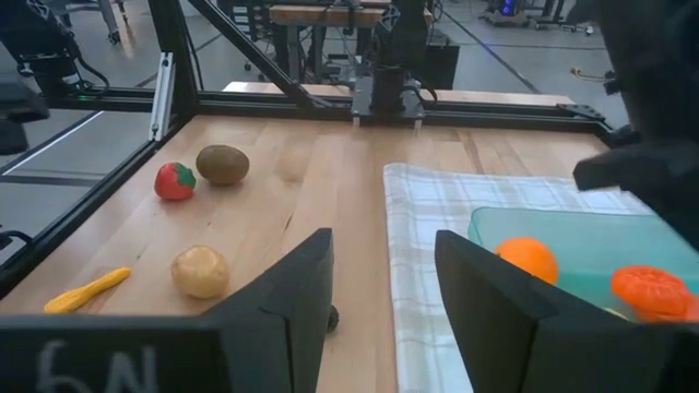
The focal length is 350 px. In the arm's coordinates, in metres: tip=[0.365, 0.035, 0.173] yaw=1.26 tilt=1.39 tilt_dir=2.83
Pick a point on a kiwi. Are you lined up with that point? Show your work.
Kiwi: pixel (222, 159)
Going straight down, the gripper lands: below the picture
Gap right in the picture: about -0.164 m
Gap up in the picture: about 0.310 m
Picture right, in the arm's axes = (cos(yaw), sin(yaw)) = (cos(1.26), sin(1.26)) = (0.306, 0.952)
Picture up, in the arm's axes = (-sin(yaw), cos(yaw)) = (-0.952, 0.306)
Move = gap right * picture right + gap up * picture up = -0.164 * (0.306, 0.952) + 0.310 * (-0.952, 0.306) = (-0.345, -0.061) m
Target = tip + move = (0.365, 0.035) + (-0.345, -0.061) = (0.020, -0.026) m
Distance to move = sqrt((-0.345)^2 + (-0.061)^2) = 0.350 m
Lined up (within 0.02 m)? 0.350 >= 0.02, so no
